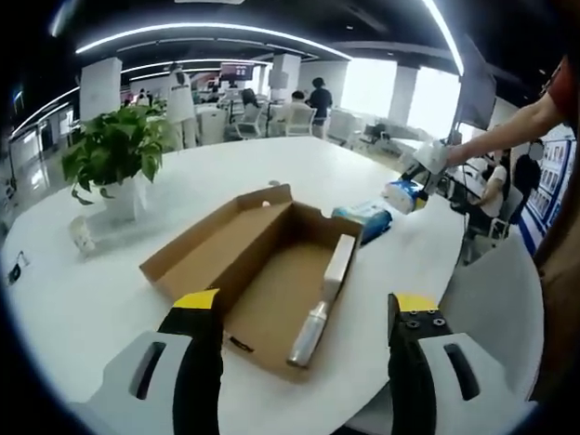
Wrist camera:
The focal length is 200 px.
[request] Tell me the distance from the viewpoint to the brown cardboard shoe box at (x=274, y=275).
A: 0.64 m B: 0.35 m
[reply] B
[request] Tell me the distance between the camera and the spot at (x=226, y=198).
A: 0.14 m B: 0.56 m C: 0.28 m
[reply] B
[request] Check if the spot at (x=222, y=260) is closer to camera than the spot at (x=220, y=122).
A: Yes B: No
[reply] A
[request] What's the straight distance from the spot at (x=226, y=198) over to the brown cardboard shoe box at (x=274, y=275)?
A: 2.76 m B: 0.31 m C: 1.33 m D: 0.64 m
[reply] B
